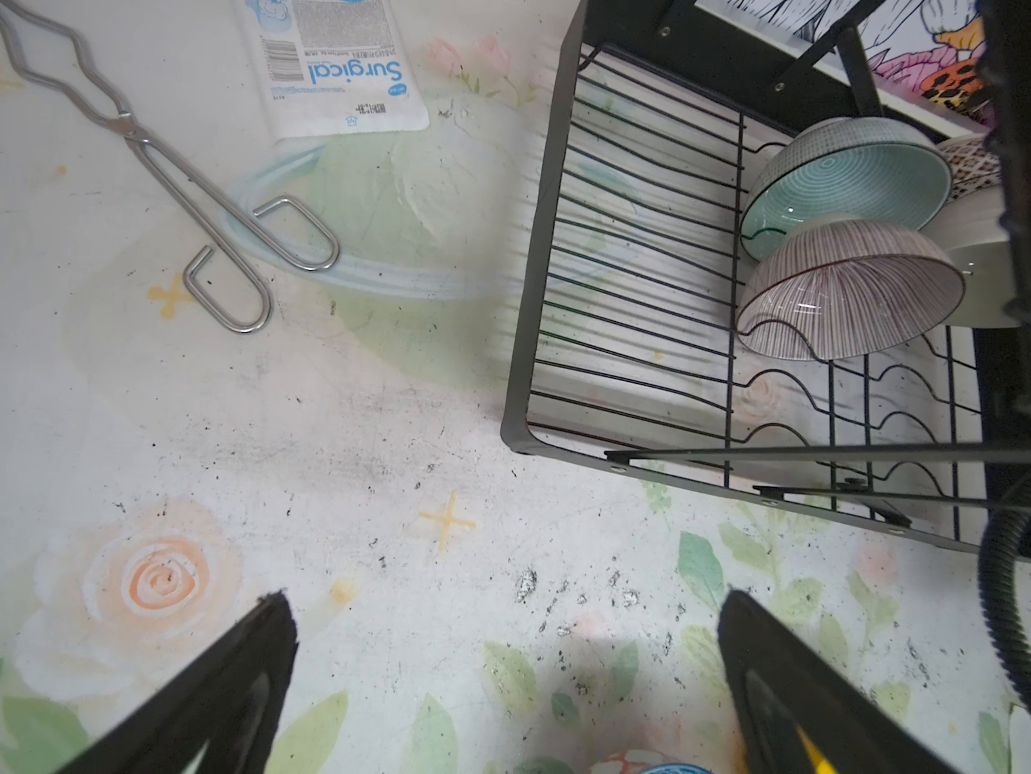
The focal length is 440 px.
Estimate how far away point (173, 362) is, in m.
0.225
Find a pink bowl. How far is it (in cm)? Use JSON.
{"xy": [844, 287], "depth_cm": 30.2}
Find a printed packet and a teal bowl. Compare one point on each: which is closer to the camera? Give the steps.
Printed packet: at (341, 66), depth ≈ 27.4 cm
Teal bowl: at (844, 181), depth ≈ 30.6 cm
Comparison: 27.4 < 30.6
Closer to the camera: printed packet
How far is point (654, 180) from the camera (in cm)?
33.2
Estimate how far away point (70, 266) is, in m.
0.220
